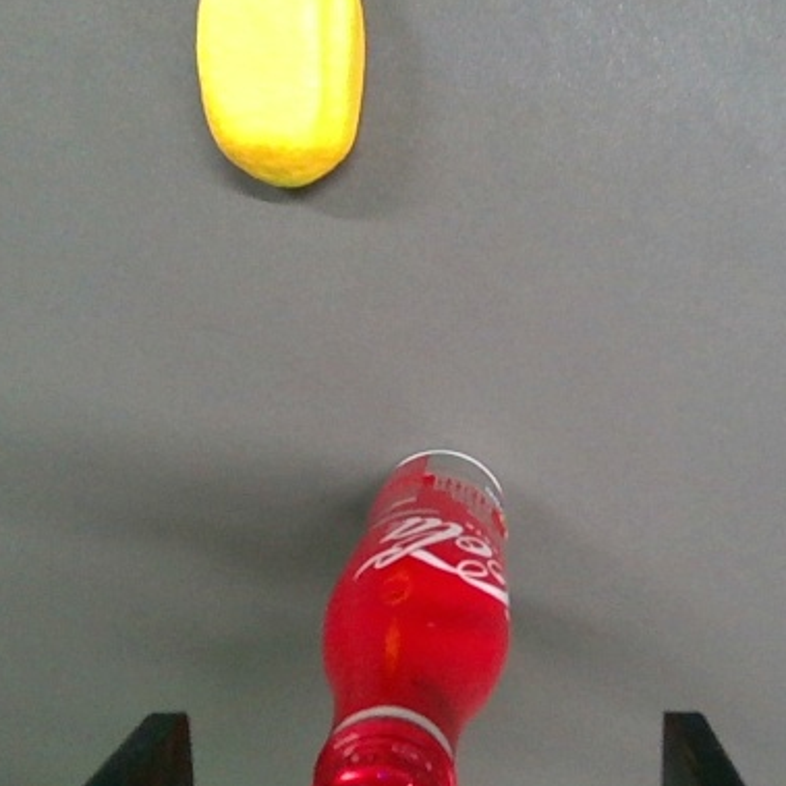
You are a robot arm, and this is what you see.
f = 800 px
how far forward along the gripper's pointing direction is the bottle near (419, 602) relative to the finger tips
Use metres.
0.033 m.
